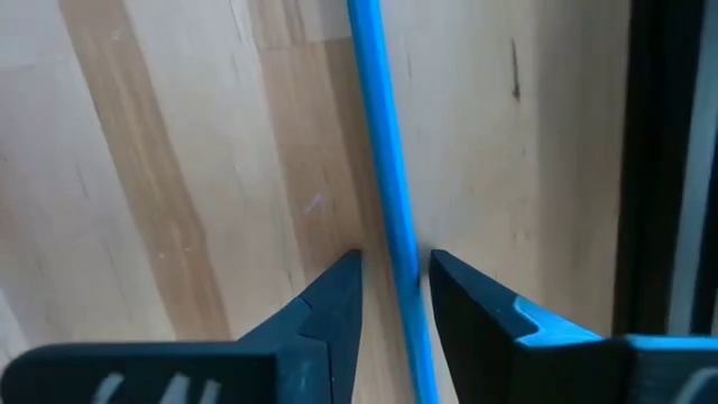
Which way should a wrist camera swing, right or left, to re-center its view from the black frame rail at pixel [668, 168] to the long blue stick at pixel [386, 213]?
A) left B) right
A) left
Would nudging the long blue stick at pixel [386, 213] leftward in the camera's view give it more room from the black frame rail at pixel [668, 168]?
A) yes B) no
A) yes
